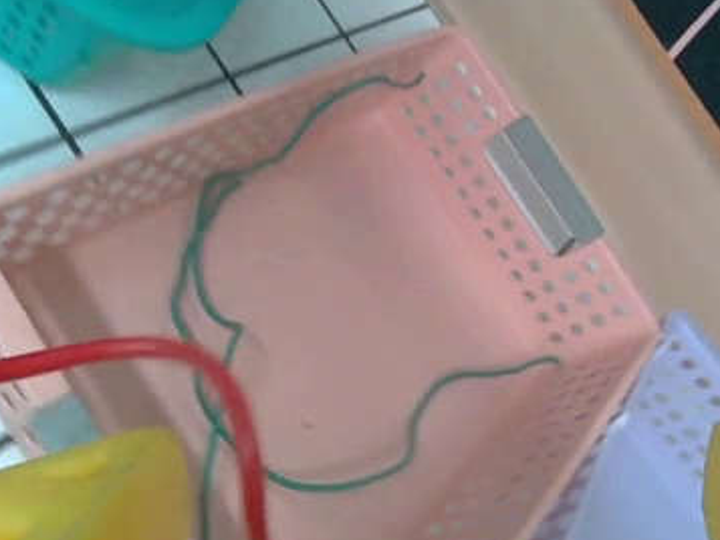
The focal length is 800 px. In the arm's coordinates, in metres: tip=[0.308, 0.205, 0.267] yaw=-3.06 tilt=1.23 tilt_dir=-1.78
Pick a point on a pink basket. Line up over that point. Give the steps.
Pink basket: pixel (450, 228)
Spot straight below the gripper: below the picture
Error right in the picture: about 0.196 m
Error up in the picture: about 0.244 m
Picture right, in the arm's axes = (cos(yaw), sin(yaw)) = (cos(-3.06), sin(-3.06)) = (-0.997, -0.082)
Picture up, in the arm's axes = (-sin(yaw), cos(yaw)) = (0.082, -0.997)
Move = error right * picture right + error up * picture up = 0.196 * (-0.997, -0.082) + 0.244 * (0.082, -0.997) = (-0.175, -0.259) m
Target = tip + move = (0.308, 0.205) + (-0.175, -0.259) = (0.133, -0.054) m
Length of the move = sqrt((-0.175)^2 + (-0.259)^2) = 0.313 m
Lined up to begin with (within 0.02 m)? 0.313 >= 0.02, so no
